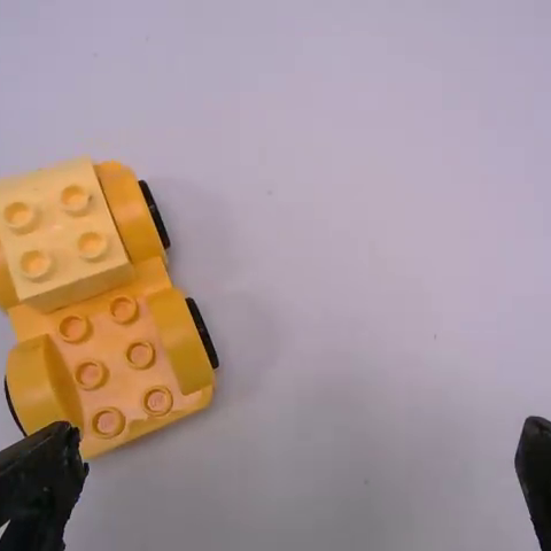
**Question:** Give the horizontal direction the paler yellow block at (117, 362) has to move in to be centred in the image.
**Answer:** Right.

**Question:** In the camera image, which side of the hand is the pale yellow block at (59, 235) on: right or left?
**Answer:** Left.

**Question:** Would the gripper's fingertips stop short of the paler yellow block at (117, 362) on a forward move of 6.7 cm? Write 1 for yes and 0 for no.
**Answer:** 0

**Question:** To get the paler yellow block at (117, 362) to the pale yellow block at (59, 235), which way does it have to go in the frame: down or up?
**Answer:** Up.

